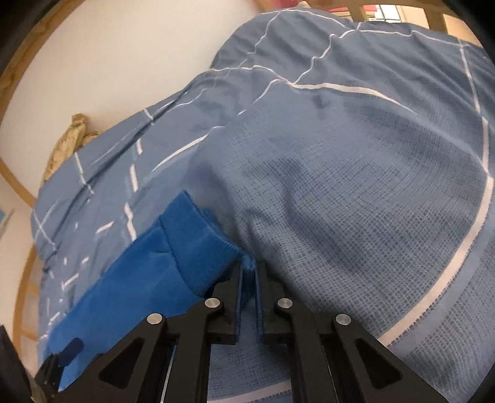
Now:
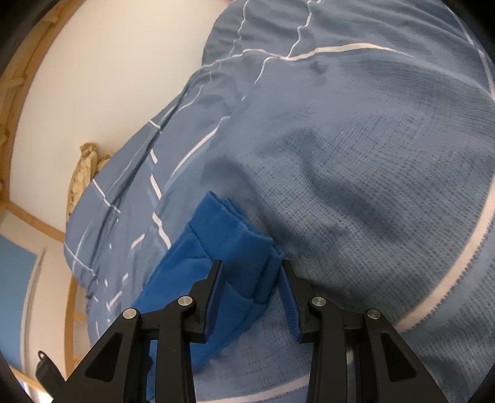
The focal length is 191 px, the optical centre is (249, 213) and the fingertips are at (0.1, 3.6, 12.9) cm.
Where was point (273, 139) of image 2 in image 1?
[261, 160]
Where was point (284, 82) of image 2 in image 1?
[284, 107]
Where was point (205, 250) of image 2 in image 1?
[170, 245]
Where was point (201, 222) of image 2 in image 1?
[171, 218]
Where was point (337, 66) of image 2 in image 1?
[339, 105]
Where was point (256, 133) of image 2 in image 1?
[245, 151]
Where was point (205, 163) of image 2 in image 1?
[189, 167]
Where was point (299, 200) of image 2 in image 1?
[273, 226]
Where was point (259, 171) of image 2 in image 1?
[240, 191]
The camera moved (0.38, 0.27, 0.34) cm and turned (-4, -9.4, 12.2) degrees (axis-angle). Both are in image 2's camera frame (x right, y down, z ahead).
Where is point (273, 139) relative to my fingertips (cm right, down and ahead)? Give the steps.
Match in image 1: (261, 160)
Lens distortion: small
With the camera's turn undone = (261, 160) rotated by (4, 9.4, -12.2) degrees = (280, 139)
Shift in x = 280 - 273 = 7 px, too small to triangulate
Depth by eye ≈ 14.2 cm
Right of the camera ≈ 1.9 cm
Down from the camera ≈ -5.9 cm
Offset = (right, down, depth) - fingertips = (1.9, -5.9, 14.2) - (0.1, 3.6, 12.9) = (1.8, -9.5, 1.3) cm
Would the fingertips close on that exact spot? no
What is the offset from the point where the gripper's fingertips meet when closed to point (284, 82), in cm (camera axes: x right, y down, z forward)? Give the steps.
Match in image 1: (284, 107)
Lens distortion: too large to triangulate
Depth by eye ≈ 17.2 cm
Right of the camera ≈ 3.9 cm
Down from the camera ≈ -14.5 cm
Offset = (right, down, depth) - fingertips = (3.9, -14.5, 17.2) - (0.1, 3.6, 12.9) = (3.8, -18.1, 4.3) cm
Would the fingertips close on that exact spot? no
